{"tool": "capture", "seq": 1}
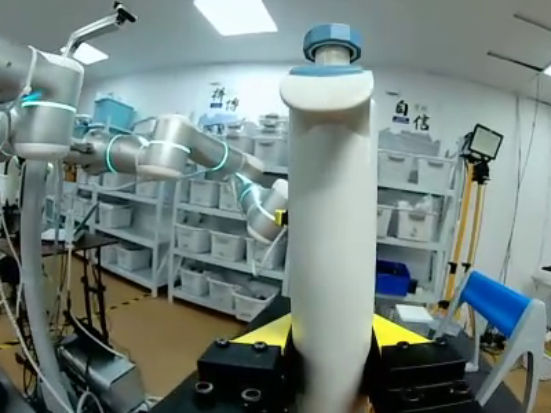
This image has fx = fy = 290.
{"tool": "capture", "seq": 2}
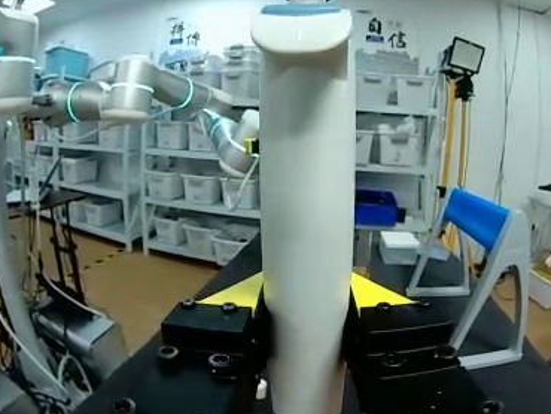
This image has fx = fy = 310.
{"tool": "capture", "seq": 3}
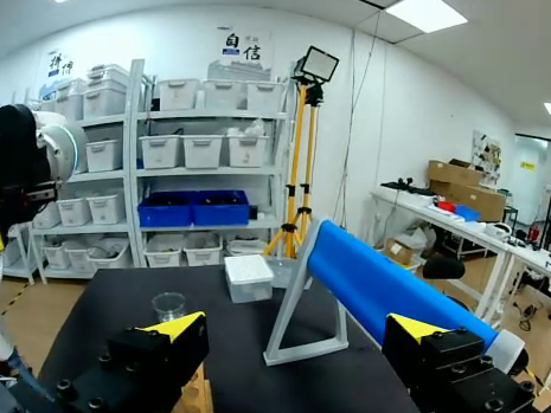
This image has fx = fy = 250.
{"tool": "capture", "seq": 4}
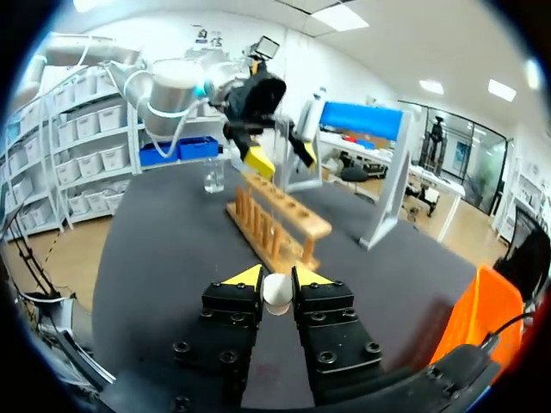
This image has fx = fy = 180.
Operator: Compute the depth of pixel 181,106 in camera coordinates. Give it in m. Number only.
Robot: 0.30
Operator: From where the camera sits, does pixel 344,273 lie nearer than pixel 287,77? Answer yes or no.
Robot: Yes.
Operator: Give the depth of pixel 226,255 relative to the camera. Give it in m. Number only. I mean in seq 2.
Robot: 2.37
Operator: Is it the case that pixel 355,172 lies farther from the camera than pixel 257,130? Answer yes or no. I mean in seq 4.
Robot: Yes.
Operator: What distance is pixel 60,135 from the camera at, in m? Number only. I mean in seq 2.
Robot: 2.84
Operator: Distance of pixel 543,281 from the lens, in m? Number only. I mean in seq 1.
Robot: 1.59
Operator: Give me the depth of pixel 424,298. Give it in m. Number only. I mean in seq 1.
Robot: 1.93
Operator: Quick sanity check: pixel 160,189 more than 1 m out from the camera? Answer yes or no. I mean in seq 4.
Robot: No.
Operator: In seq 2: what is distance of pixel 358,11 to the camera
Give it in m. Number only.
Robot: 2.36
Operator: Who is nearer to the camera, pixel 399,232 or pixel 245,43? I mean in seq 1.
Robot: pixel 399,232
